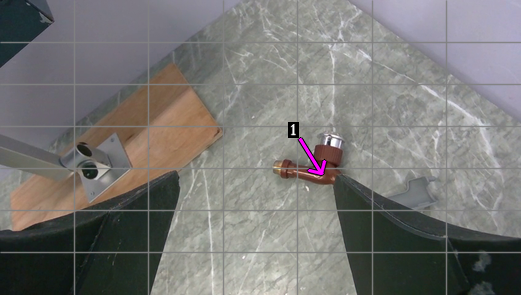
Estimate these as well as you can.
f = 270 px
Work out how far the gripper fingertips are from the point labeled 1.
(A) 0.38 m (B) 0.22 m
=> B
